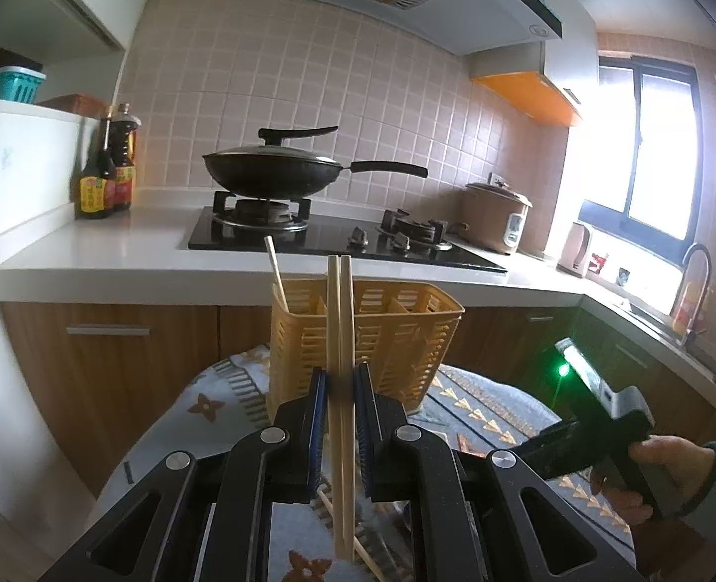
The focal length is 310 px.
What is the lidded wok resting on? The lidded wok is resting on the gas stove.
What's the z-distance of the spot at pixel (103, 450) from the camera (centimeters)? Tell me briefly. About 38.6 centimetres.
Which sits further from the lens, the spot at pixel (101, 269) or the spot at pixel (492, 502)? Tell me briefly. The spot at pixel (101, 269) is the farther one.
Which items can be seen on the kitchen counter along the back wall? Sauce bottles, a gas stove with a wok, a rice cooker and a kettle.
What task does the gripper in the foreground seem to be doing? It seems to be moving chopsticks into or out of a plastic basket.
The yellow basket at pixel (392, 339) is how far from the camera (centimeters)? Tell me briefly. Roughly 27.6 centimetres from the viewpoint.
